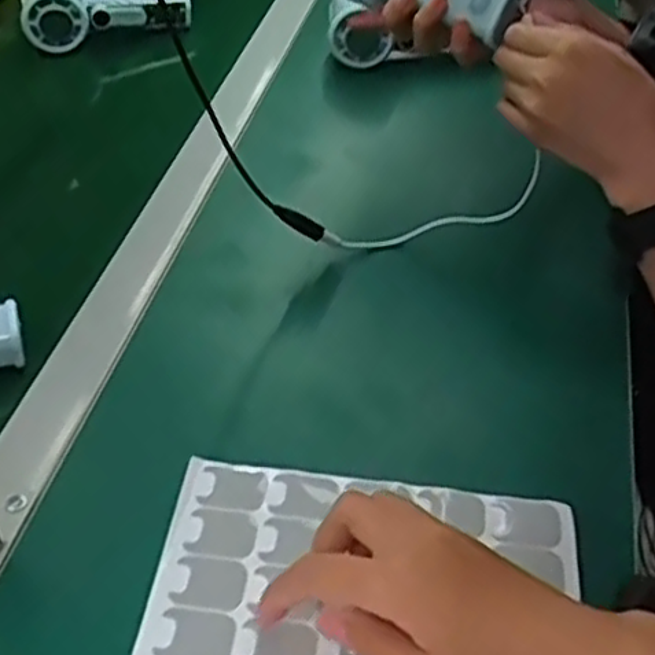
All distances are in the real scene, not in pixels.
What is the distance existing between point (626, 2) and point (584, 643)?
1198 millimetres

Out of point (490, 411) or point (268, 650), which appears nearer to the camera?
point (268, 650)

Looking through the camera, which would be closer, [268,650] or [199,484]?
[268,650]

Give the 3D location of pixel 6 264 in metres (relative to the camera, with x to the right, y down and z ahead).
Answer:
(-0.236, -0.046, 0.626)

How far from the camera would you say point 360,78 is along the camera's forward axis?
2.475 ft

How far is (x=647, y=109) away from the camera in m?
0.47

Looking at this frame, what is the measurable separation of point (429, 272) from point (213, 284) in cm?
14.0

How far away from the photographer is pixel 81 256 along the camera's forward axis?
24.17 inches

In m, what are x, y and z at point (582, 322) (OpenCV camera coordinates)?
(0.156, -0.003, 0.521)

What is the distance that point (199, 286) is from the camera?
1.788 ft

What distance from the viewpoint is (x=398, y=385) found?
50.1cm

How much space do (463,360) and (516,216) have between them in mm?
105

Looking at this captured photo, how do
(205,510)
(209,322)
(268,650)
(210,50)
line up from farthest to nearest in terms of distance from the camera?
(210,50)
(209,322)
(205,510)
(268,650)

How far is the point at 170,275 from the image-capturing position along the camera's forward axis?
21.68 inches

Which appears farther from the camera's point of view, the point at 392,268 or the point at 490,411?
the point at 392,268

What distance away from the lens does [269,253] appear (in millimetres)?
546

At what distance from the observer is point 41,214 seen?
63.5 cm

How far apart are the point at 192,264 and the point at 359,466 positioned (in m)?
0.18

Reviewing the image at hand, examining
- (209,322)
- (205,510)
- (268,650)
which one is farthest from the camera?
(209,322)

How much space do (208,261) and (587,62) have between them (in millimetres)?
256

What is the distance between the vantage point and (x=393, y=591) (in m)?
0.33

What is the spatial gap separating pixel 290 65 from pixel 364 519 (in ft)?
1.60

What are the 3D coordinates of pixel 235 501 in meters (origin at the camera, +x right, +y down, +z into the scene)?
(-0.046, 0.088, 0.431)
